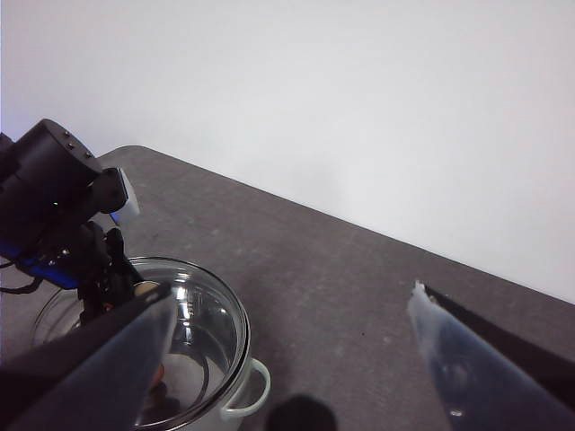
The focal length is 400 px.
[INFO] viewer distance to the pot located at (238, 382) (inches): 17.9
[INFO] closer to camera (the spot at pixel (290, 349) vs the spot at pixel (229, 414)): spot at pixel (229, 414)
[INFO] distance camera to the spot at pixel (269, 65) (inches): 32.4
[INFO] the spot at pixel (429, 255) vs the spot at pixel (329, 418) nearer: spot at pixel (329, 418)
